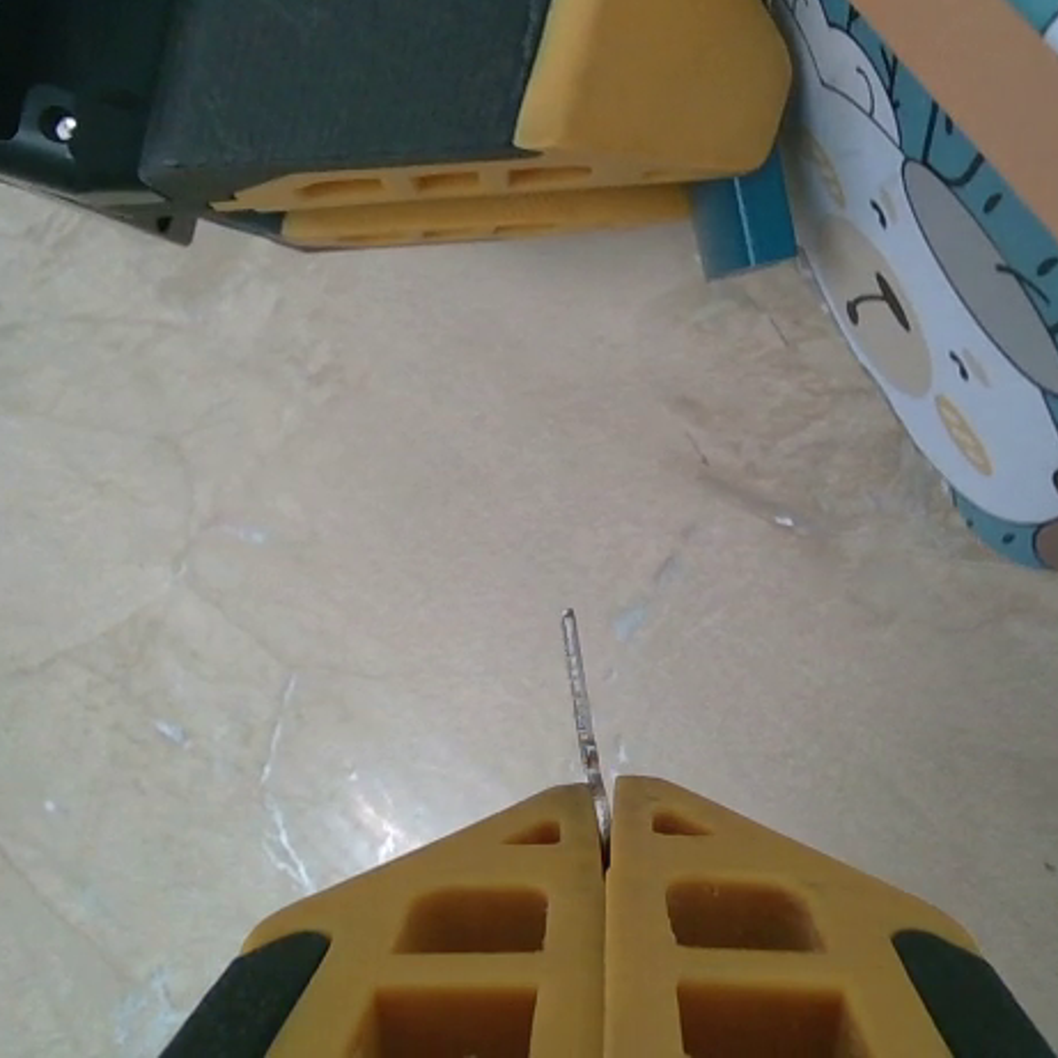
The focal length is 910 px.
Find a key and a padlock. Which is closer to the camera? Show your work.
Key: at (584, 703), depth ≈ 16.7 cm
Padlock: at (744, 228), depth ≈ 11.6 cm
Compare the depths: 11.6 < 16.7
Closer: padlock
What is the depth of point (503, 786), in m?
0.17
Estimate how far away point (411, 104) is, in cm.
8.6
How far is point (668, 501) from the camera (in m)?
0.17
